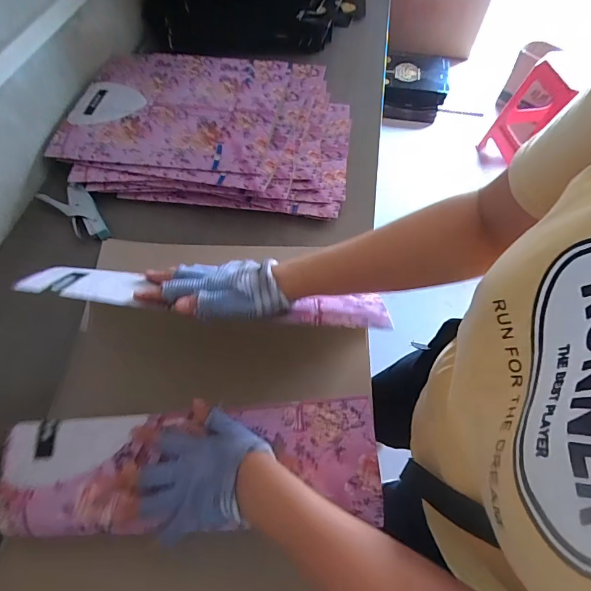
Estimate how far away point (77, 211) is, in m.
0.64
